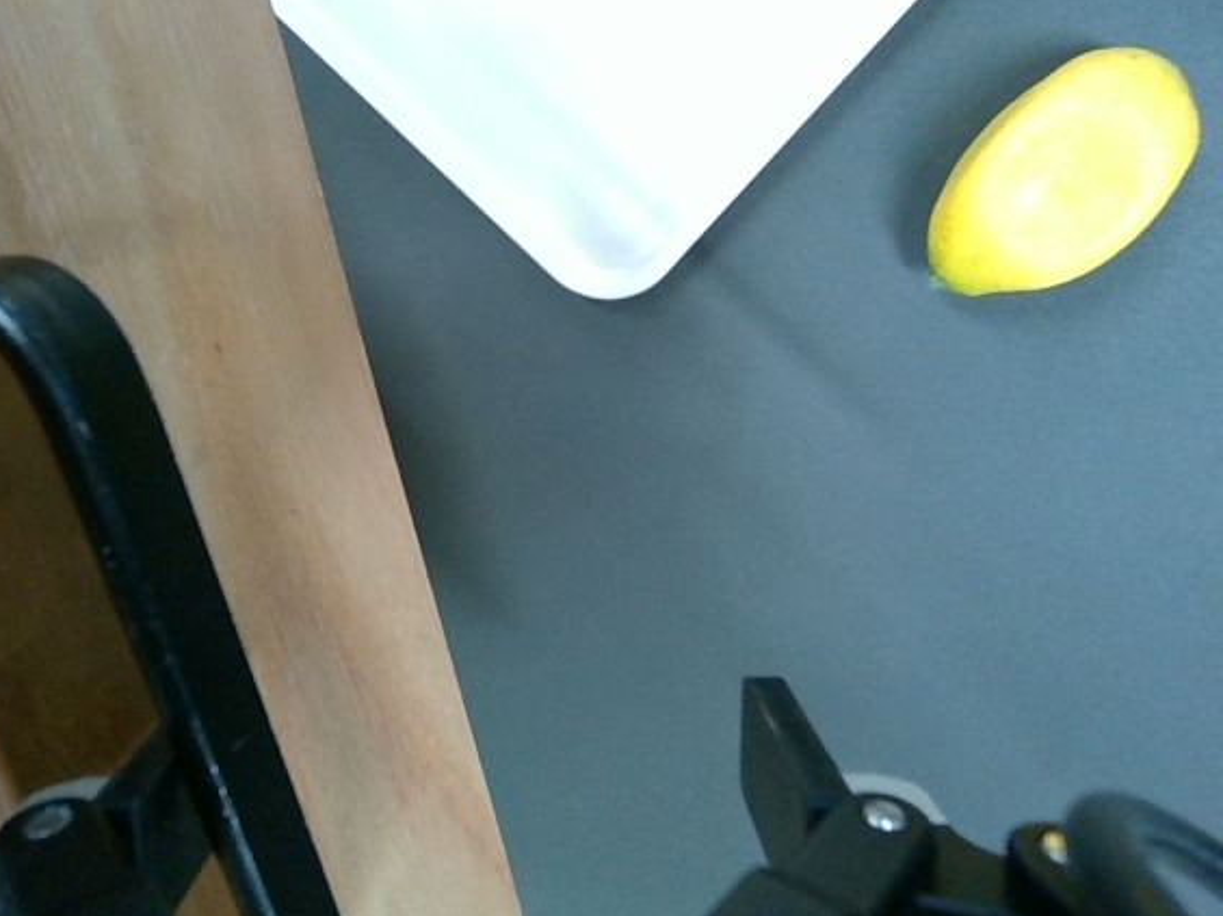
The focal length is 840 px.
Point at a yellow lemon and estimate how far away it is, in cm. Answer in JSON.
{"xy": [1066, 172], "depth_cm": 25.0}
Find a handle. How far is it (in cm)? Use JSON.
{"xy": [111, 516], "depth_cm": 10.0}
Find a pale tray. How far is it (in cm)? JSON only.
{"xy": [572, 81], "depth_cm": 33.0}
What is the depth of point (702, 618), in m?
0.400
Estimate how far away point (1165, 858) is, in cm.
8.5
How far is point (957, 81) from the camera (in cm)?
28.5
